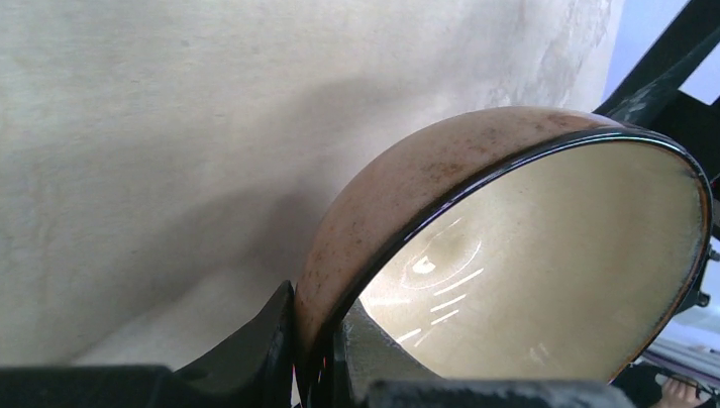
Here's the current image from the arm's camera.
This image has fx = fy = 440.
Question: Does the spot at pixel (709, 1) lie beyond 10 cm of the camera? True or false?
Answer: true

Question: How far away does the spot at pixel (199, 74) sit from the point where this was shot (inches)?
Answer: approximately 5.3 in

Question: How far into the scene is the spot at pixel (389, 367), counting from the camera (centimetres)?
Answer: approximately 3.4 cm

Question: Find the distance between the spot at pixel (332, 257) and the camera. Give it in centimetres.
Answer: approximately 10.1 cm

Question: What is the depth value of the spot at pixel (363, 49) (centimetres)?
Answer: approximately 19.4 cm

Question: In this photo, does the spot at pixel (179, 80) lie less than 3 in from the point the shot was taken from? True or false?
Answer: false

